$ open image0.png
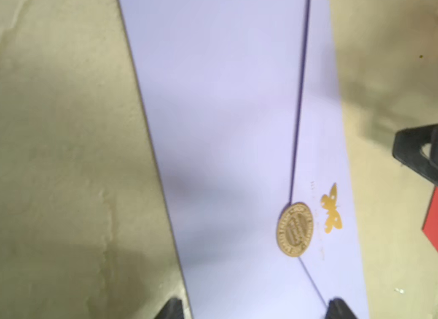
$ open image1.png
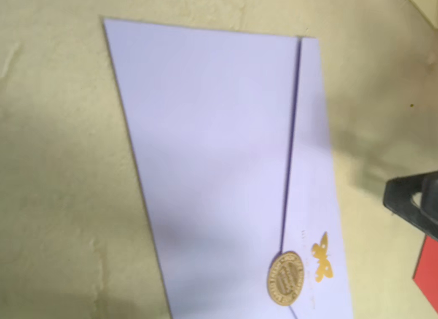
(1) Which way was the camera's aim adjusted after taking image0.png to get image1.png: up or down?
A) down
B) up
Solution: B
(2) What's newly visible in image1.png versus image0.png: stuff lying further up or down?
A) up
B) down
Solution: A
